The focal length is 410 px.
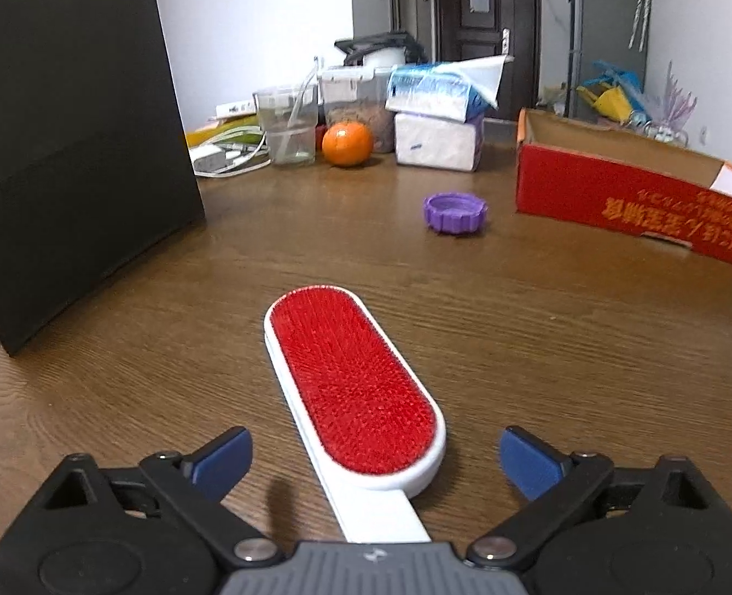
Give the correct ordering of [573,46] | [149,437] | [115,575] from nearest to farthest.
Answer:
[115,575], [149,437], [573,46]

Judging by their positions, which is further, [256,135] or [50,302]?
[256,135]

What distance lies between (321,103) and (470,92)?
23.3cm

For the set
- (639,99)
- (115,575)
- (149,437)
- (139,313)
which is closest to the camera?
(115,575)

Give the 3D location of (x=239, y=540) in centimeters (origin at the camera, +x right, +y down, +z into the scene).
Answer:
(-2.2, 4.1, 5.9)

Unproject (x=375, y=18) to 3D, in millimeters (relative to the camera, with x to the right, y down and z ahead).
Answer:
(55, -2127, 2595)

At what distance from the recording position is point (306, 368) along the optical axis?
0.583 ft

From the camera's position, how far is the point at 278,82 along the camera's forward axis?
2667mm

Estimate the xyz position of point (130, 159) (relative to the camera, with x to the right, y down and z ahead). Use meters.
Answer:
(-0.215, -0.131, 0.317)

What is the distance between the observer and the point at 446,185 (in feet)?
1.434

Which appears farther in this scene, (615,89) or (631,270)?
(615,89)

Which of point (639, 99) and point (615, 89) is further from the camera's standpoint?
point (615, 89)

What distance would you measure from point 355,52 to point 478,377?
1.593 feet

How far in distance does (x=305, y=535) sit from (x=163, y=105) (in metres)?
0.381

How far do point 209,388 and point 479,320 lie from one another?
0.163 m

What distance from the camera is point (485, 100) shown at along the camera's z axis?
1.473 ft

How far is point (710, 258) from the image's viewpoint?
0.304 metres

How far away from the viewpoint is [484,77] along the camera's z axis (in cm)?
45.9

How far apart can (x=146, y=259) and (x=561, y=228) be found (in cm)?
38.5

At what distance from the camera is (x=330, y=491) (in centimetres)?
13.7

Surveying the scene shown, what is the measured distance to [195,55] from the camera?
2697mm

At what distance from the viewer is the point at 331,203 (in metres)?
0.405

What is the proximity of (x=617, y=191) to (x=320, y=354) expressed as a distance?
0.312 meters
